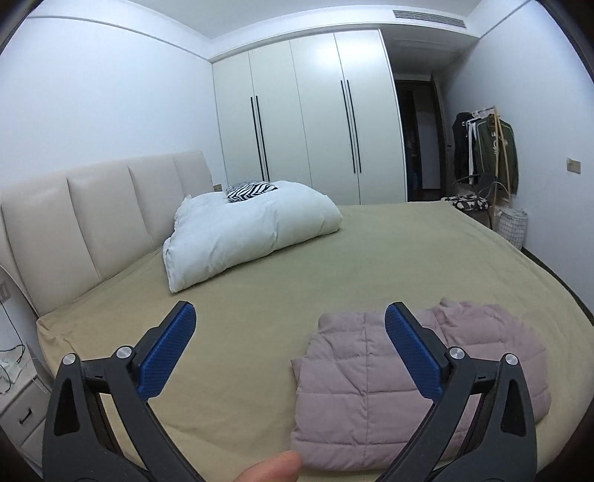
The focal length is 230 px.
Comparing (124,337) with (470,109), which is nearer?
(124,337)

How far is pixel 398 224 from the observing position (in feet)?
3.458

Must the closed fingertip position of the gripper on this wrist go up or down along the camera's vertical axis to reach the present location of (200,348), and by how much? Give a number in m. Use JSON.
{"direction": "down", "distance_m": 0.193}

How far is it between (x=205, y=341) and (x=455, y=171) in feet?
9.143

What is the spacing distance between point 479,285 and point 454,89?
3379 millimetres

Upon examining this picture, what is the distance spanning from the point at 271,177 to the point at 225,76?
3.948 feet

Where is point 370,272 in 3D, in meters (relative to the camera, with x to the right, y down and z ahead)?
(0.229, 0.095, 0.655)

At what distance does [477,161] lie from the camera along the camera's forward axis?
1.655 m

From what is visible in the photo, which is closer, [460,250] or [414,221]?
[460,250]

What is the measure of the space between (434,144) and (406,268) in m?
3.902

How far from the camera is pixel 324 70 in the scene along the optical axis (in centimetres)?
161.3

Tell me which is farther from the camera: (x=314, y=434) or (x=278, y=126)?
(x=278, y=126)

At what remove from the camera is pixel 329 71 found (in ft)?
5.266

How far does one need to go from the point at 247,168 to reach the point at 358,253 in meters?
1.768

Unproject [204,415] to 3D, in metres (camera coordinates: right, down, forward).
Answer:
(-0.141, 0.277, 0.266)

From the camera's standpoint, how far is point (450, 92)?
7.472 feet

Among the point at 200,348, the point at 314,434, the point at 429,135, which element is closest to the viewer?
the point at 314,434

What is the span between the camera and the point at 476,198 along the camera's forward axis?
5.337 feet

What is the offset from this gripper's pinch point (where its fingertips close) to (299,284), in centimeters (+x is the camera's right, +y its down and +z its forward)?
(1.8, 8.8, 51.2)

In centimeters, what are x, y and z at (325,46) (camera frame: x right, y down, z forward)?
(28.6, -173.1, 148.9)

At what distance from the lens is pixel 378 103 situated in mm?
1641

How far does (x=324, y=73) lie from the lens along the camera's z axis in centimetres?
162.4

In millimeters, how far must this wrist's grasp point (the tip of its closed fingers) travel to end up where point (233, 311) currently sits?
467

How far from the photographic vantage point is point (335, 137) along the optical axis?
1.883m

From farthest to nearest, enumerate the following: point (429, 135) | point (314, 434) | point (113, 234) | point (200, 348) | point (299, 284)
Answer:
point (429, 135)
point (113, 234)
point (299, 284)
point (200, 348)
point (314, 434)

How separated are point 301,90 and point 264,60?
50.7 centimetres

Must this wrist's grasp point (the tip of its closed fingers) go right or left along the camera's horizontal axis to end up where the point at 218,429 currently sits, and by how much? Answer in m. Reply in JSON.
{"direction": "left", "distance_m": 0.111}
